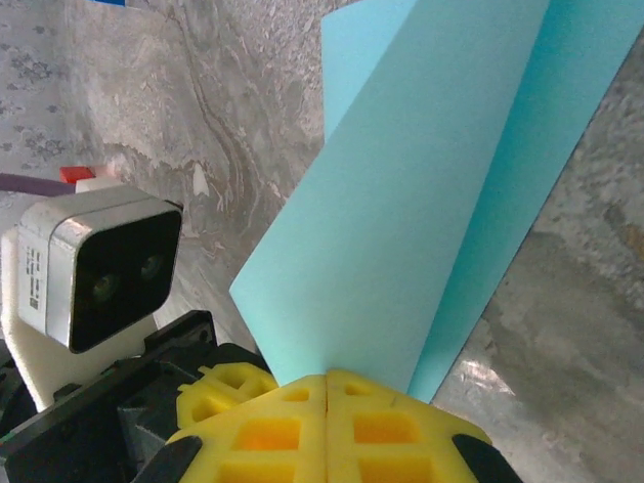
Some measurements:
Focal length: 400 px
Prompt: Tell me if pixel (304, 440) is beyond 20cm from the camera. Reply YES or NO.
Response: NO

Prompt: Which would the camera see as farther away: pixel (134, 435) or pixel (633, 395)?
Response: pixel (134, 435)

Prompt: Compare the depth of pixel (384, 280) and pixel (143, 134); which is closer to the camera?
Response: pixel (384, 280)

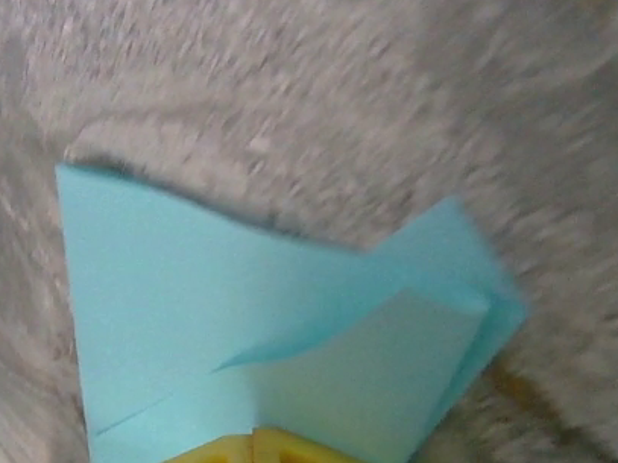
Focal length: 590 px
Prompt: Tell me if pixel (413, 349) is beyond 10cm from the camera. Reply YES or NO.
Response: NO

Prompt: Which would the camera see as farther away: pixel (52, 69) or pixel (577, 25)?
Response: pixel (52, 69)

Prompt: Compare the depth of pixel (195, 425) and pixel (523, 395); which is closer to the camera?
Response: pixel (523, 395)

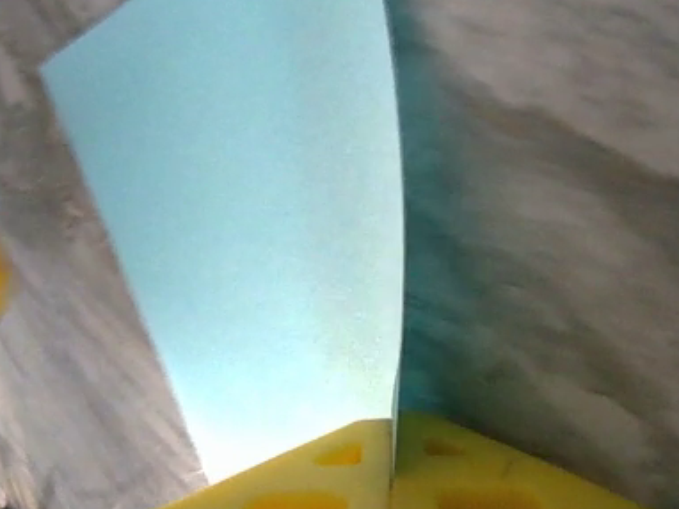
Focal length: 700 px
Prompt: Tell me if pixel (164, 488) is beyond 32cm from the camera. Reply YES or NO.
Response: NO

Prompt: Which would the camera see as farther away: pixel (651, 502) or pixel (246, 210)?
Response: pixel (246, 210)

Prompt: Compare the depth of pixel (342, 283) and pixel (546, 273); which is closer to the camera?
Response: pixel (546, 273)

